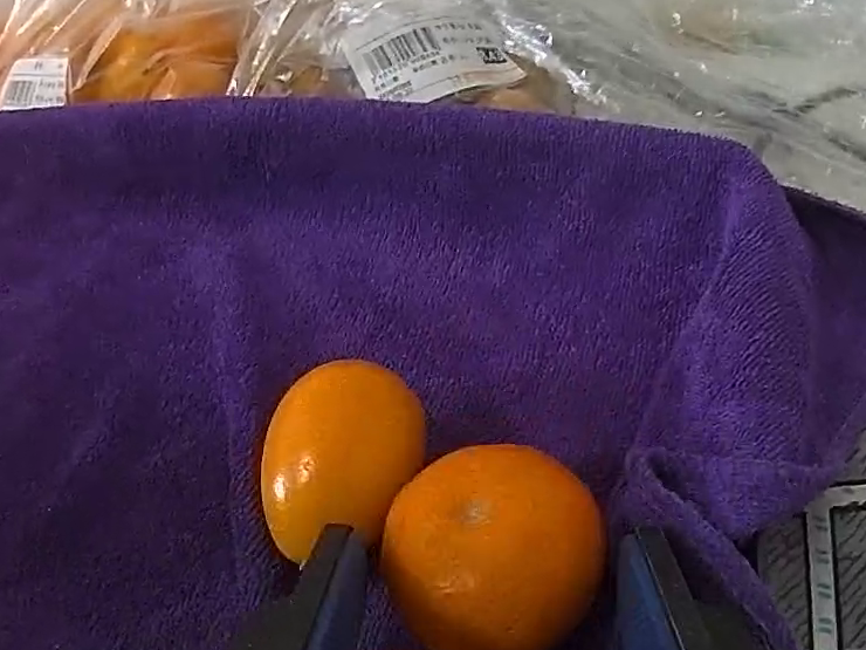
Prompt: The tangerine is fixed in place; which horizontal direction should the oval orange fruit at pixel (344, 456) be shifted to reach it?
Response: right

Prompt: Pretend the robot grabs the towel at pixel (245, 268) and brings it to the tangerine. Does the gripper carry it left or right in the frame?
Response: right

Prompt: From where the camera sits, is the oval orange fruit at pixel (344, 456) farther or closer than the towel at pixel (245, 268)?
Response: closer

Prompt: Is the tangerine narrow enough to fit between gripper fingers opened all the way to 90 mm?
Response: yes

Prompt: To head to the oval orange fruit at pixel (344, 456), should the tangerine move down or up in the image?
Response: up

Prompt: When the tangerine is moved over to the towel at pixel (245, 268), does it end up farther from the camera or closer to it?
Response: farther

